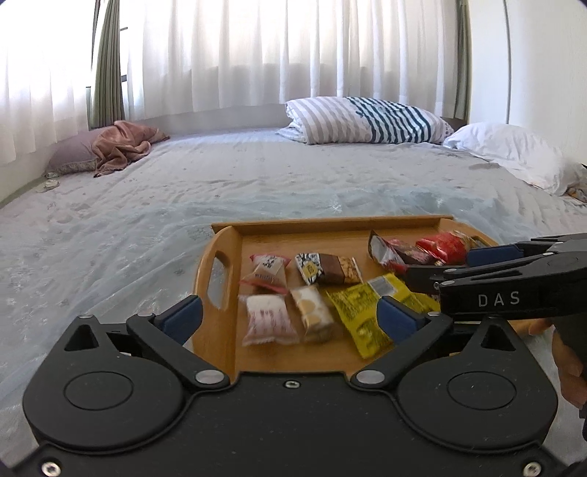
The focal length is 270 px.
In camera coordinates, the pale grey-blue bedspread @ (147, 220) has a depth of 40.9 cm.
The direct distance between the pale grey-blue bedspread @ (147, 220) and the white pillow @ (513, 154) works out to 134.3 cm.
Of the yellow packet @ (363, 312) and the white pillow @ (513, 154), the more distant from the viewpoint is the white pillow.
The distance of the brown bar @ (330, 270) from the mauve pillow @ (73, 153) is about 115.6 cm.
In camera coordinates, the striped pillow @ (367, 121) has a depth of 114.2 cm.
The z-distance from the camera to the brown bar @ (330, 270) is 27.1 cm.
